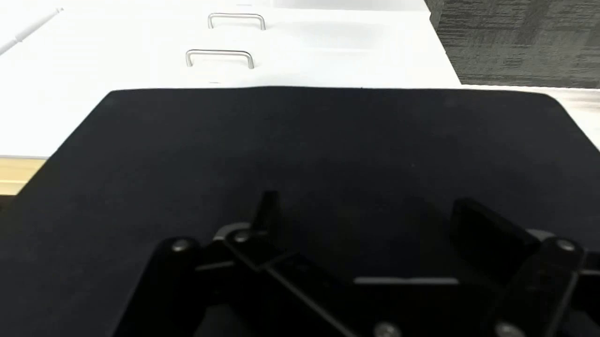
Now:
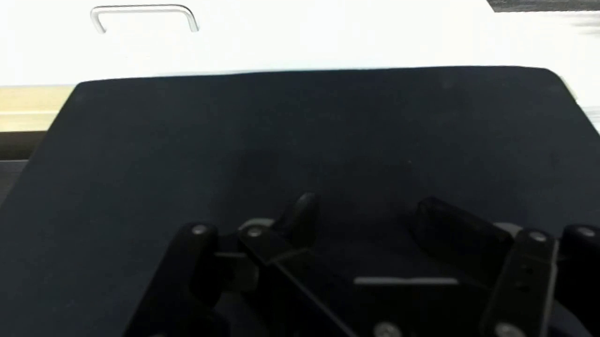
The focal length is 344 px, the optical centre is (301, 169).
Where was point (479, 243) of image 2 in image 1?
on the gripper
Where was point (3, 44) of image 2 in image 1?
hidden
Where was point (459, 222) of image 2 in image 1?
on the gripper
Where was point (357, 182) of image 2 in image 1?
moved
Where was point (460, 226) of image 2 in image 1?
on the gripper
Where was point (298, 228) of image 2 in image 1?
on the gripper
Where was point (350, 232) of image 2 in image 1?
on the gripper
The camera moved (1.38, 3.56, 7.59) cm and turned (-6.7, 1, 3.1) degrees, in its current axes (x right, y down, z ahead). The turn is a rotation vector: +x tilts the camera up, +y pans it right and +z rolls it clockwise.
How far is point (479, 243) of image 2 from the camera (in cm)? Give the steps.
Same point in image 1: it moves with the camera, so can't triangulate
Depth ≈ 9.9 cm
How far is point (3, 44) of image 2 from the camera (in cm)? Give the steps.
Same point in image 1: hidden, so can't triangulate
Depth ≈ 37.0 cm
